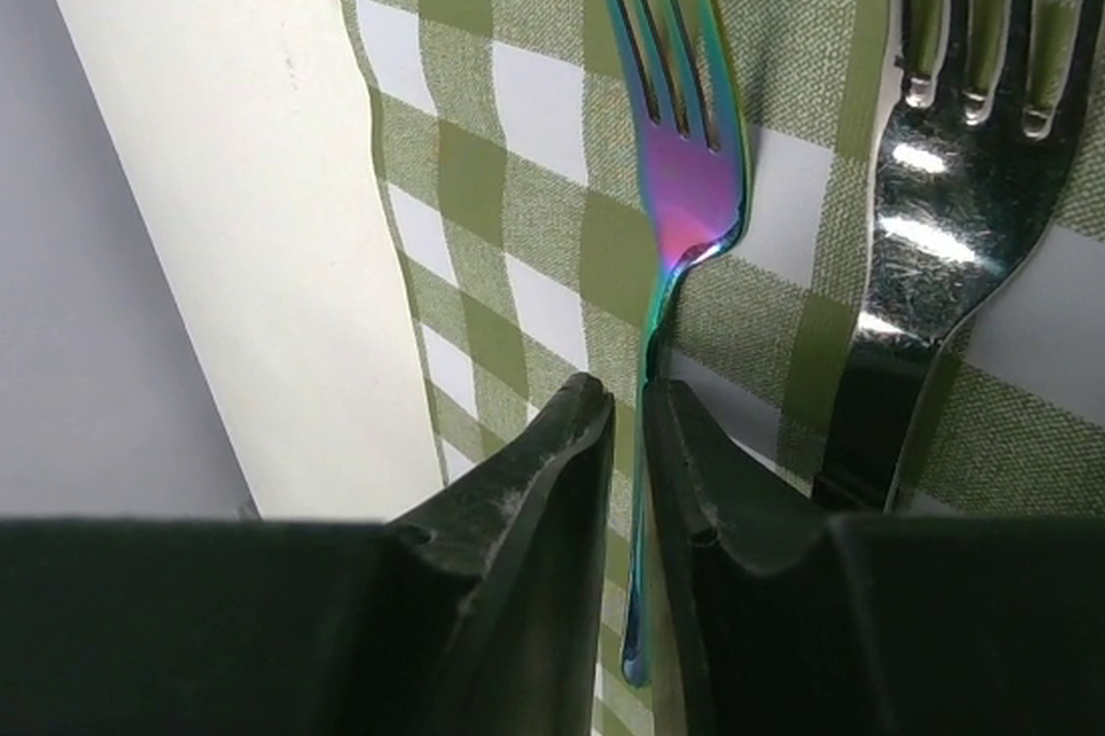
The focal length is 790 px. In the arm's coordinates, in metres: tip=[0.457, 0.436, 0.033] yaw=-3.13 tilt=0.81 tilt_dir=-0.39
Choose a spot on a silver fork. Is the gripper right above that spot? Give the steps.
Silver fork: pixel (973, 163)
Going straight down, the gripper lands at: (664, 360)
Error right in the image ≈ 0.050 m
Error up in the image ≈ 0.058 m
Image right, in the arm's axes = (cos(yaw), sin(yaw)) = (cos(-3.13), sin(-3.13)) = (-1.000, -0.012)
Image up, in the arm's axes = (-sin(yaw), cos(yaw)) = (0.012, -1.000)
Move = error right × image right + error up × image up = 0.050 × (-1.000, -0.012) + 0.058 × (0.012, -1.000) = (-0.049, -0.059) m
Target = tip + move = (0.457, 0.436) + (-0.049, -0.059) = (0.408, 0.377) m
Distance to move = √((-0.049)² + (-0.059)²) = 0.077 m
Lined up (within 0.02 m)? 0.077 ≥ 0.02, so no
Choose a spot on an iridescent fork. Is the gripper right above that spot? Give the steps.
Iridescent fork: pixel (691, 147)
Going straight down, the gripper lands at: (664, 360)
Error right in the image ≈ 0.007 m
Error up in the image ≈ 0.048 m
Image right, in the arm's axes = (cos(yaw), sin(yaw)) = (cos(-3.13), sin(-3.13)) = (-1.000, -0.012)
Image up, in the arm's axes = (-sin(yaw), cos(yaw)) = (0.012, -1.000)
Move = error right × image right + error up × image up = 0.007 × (-1.000, -0.012) + 0.048 × (0.012, -1.000) = (-0.006, -0.048) m
Target = tip + move = (0.457, 0.436) + (-0.006, -0.048) = (0.451, 0.388) m
Distance to move = √((-0.006)² + (-0.048)²) = 0.048 m
Lined up (within 0.02 m)? 0.048 ≥ 0.02, so no
